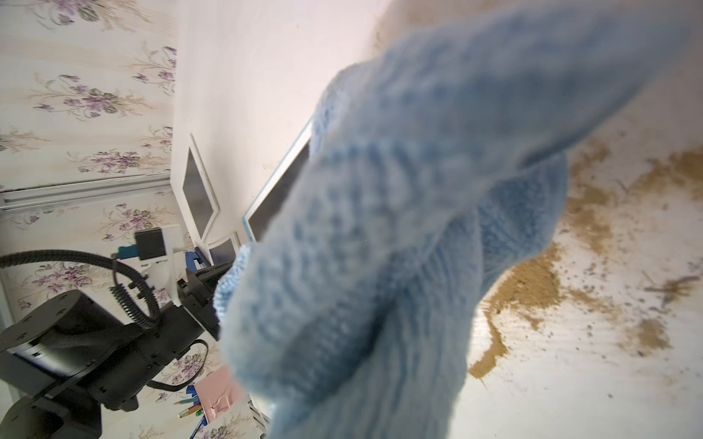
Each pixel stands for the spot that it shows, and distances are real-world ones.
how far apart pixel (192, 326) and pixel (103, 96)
The distance is about 522 mm.
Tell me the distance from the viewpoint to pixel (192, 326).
About 306 mm.
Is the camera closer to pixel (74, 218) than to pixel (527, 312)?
No.
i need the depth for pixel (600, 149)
Around 97 mm.
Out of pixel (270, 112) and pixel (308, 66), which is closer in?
Pixel (308, 66) sits closer.
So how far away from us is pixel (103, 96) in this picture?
Roughly 509 mm.
